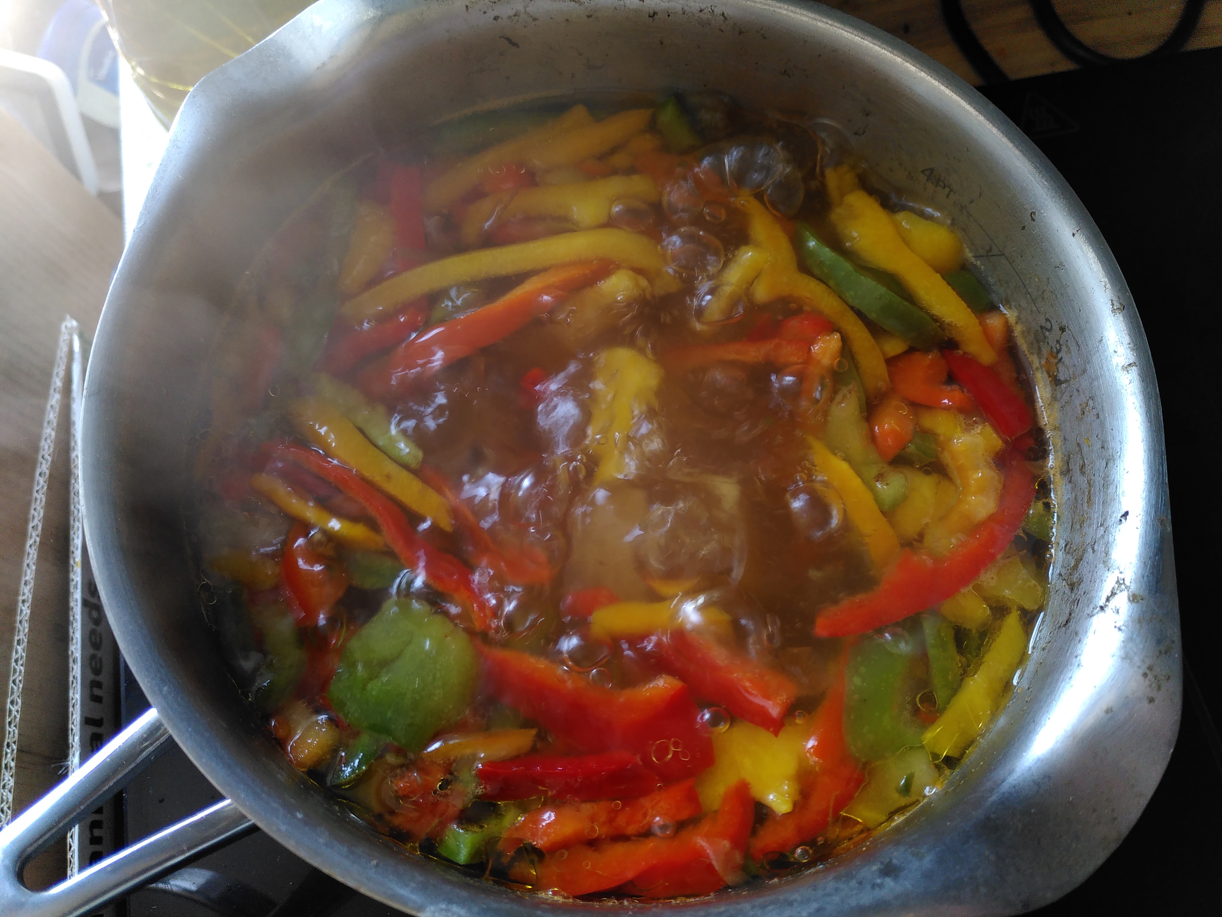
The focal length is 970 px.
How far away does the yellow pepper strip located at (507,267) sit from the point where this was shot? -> ~7.6 inches.
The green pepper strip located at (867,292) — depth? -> ~7.5 inches.
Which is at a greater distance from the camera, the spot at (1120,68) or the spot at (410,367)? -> The spot at (1120,68).
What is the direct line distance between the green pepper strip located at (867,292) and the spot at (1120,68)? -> ~4.2 inches.
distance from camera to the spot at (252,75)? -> ~6.8 inches.
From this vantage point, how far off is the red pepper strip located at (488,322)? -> ~7.5 inches.
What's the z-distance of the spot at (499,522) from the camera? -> ~7.2 inches.
